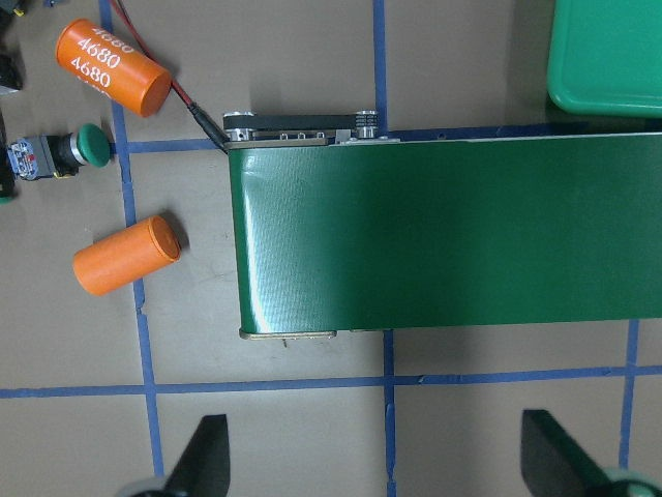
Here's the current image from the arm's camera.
<question>Should the gripper go up or down in the onboard camera view so it's aimed squarely at the green button @ column 93, row 144?
a) up
b) down</question>
<answer>a) up</answer>
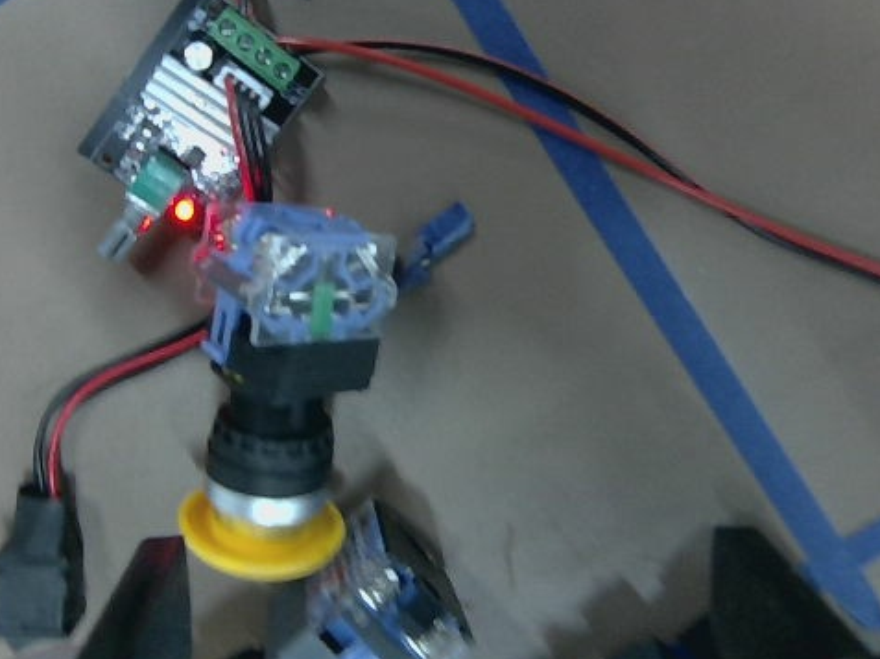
<question>Should the gripper go up or down in the onboard camera view so it's aimed squarely at the black connector @ column 35, row 582?
a) down
b) up</question>
<answer>a) down</answer>
